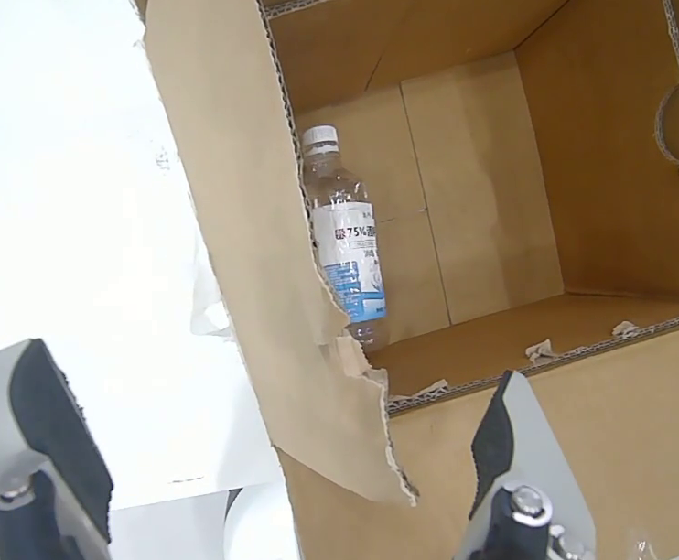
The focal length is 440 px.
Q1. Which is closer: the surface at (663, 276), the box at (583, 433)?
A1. The box at (583, 433).

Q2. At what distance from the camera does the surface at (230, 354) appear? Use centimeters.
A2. Depth: 40 cm.

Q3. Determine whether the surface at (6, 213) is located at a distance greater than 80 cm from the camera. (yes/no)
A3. No.

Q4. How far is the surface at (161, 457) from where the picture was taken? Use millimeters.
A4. Depth: 384 mm.

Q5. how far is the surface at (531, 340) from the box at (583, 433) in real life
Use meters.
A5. About 0.08 m, straight-line.

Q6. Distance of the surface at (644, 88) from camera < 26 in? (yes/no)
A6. Yes.

